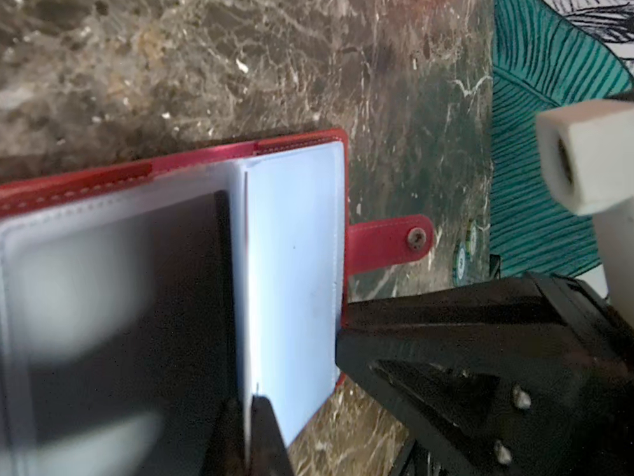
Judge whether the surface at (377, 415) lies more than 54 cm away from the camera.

Nope.

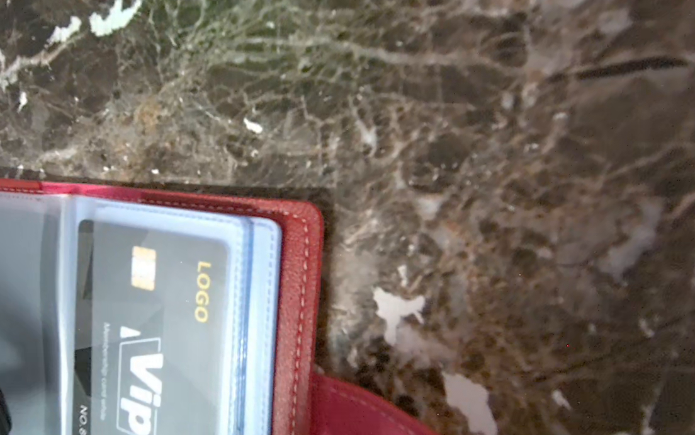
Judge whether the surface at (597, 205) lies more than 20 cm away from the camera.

Nope.

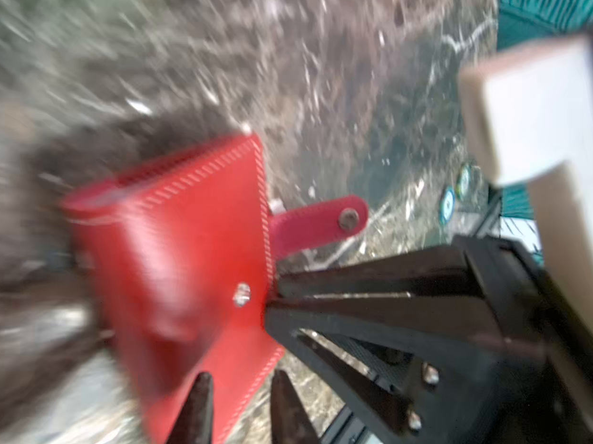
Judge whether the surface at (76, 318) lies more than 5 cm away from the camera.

Yep.

